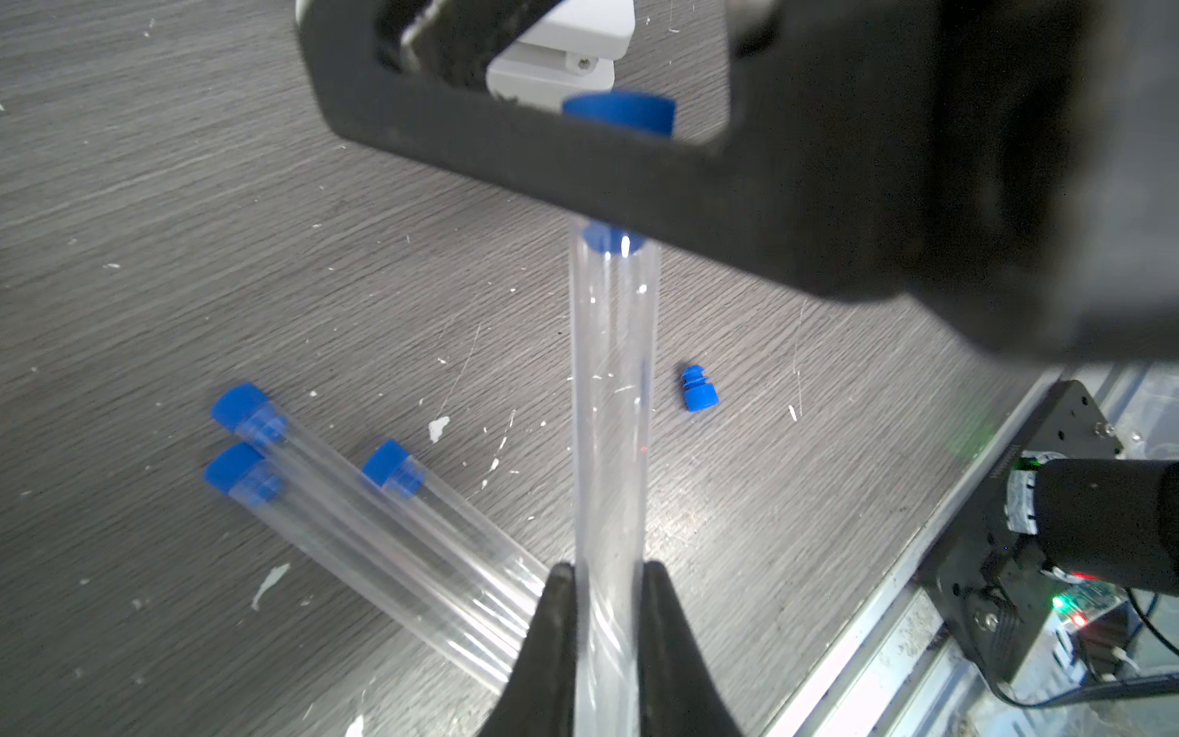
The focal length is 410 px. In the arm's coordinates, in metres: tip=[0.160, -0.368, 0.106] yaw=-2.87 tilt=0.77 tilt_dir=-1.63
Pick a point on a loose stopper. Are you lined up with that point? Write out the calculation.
Loose stopper: pixel (699, 390)
Going straight down, the gripper lands at: (532, 535)
Error right in the image ≈ 0.079 m
Error up in the image ≈ 0.061 m
Image right, in the arm's axes = (cos(yaw), sin(yaw)) = (cos(-2.87), sin(-2.87)) = (-0.963, -0.268)
Image up, in the arm's axes = (-sin(yaw), cos(yaw)) = (0.268, -0.963)
Move = error right * image right + error up * image up = 0.079 * (-0.963, -0.268) + 0.061 * (0.268, -0.963) = (-0.060, -0.080) m
Goal = tip + move = (0.160, -0.368) + (-0.060, -0.080) = (0.100, -0.448) m
Distance to move = sqrt((-0.060)^2 + (-0.080)^2) = 0.100 m
Lined up (within 0.02 m)? 0.100 >= 0.02, so no
